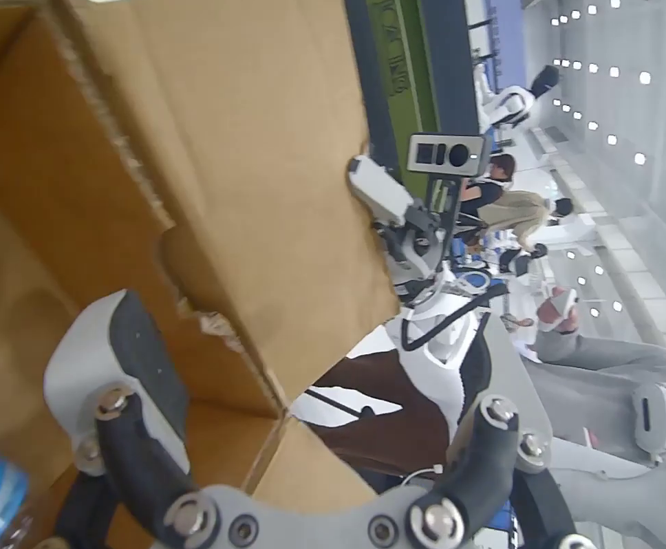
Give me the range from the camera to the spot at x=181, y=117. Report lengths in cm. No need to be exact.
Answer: 14
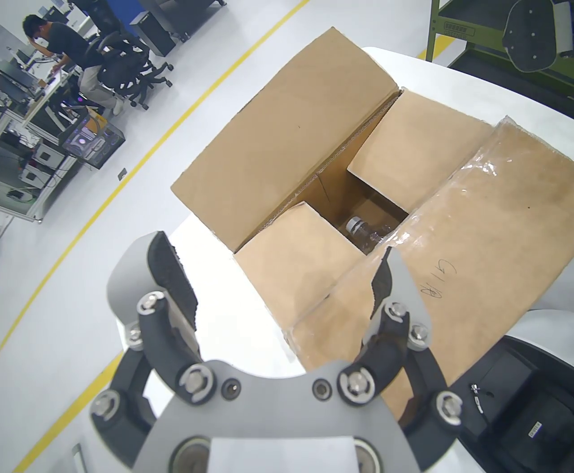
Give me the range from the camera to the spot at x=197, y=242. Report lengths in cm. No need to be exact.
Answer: 54
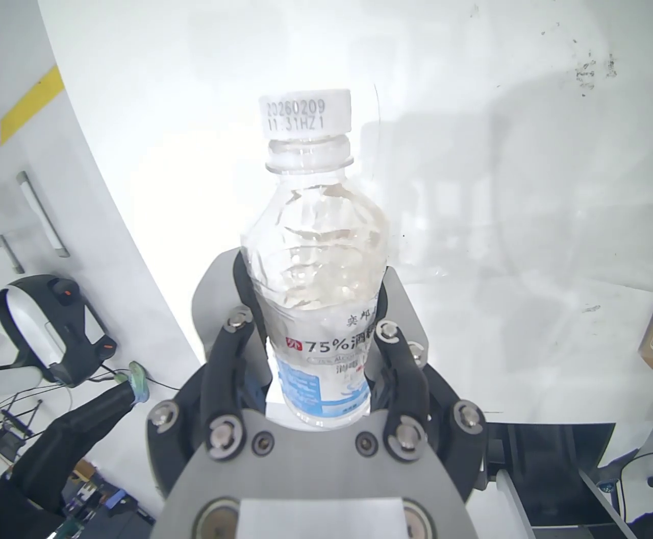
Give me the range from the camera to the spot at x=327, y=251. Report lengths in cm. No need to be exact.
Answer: 9
